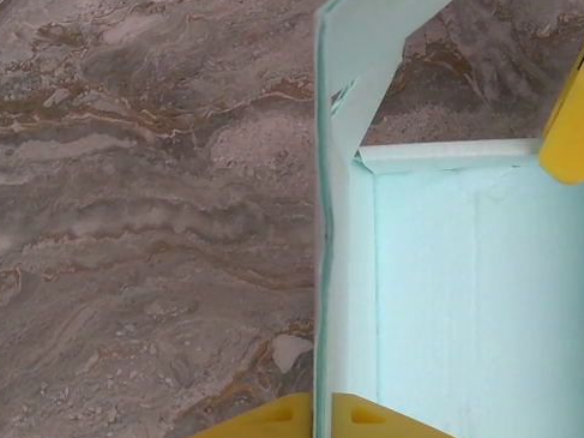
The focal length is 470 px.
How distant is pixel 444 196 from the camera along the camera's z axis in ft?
0.65

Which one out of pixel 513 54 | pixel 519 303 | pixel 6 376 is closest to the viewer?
pixel 519 303

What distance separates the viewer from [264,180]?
274mm

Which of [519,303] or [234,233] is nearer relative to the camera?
[519,303]

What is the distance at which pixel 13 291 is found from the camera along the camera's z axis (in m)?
0.26

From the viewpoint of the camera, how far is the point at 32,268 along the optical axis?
0.26 meters

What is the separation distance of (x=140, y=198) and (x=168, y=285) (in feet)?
0.17

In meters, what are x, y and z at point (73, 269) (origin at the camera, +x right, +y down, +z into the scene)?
(-0.120, 0.028, 0.263)

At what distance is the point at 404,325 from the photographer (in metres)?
0.20

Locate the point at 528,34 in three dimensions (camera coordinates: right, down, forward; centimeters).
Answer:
(15.0, -11.7, 29.5)

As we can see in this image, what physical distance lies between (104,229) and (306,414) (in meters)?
0.22

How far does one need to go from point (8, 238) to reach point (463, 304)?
244mm

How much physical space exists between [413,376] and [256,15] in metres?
0.24

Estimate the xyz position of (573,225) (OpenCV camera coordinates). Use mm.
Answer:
(118, 2, 190)

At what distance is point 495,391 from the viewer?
0.642 feet

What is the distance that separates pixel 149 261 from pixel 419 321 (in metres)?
0.15

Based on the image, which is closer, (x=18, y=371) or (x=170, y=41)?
(x=18, y=371)

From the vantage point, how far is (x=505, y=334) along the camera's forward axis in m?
0.20

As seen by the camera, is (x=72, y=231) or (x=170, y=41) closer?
(x=72, y=231)

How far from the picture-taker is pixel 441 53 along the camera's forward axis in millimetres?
293

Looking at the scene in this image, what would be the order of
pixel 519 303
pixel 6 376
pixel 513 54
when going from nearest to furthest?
pixel 519 303, pixel 6 376, pixel 513 54

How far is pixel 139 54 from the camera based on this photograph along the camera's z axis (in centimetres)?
29.9

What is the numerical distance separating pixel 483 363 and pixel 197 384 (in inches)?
5.63
